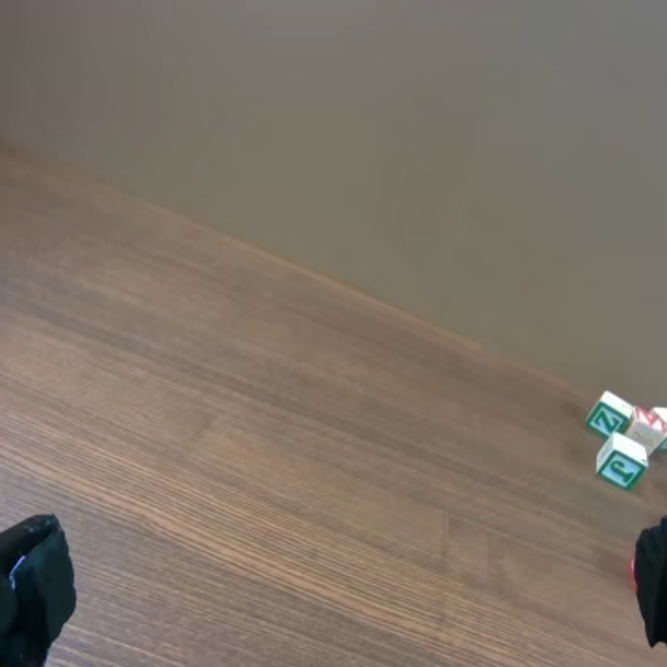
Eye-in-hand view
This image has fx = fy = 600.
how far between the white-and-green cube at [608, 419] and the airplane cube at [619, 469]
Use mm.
about 78 mm
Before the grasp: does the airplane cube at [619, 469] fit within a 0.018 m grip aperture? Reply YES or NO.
NO
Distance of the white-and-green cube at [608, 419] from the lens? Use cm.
about 56 cm
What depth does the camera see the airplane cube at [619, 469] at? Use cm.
about 49 cm
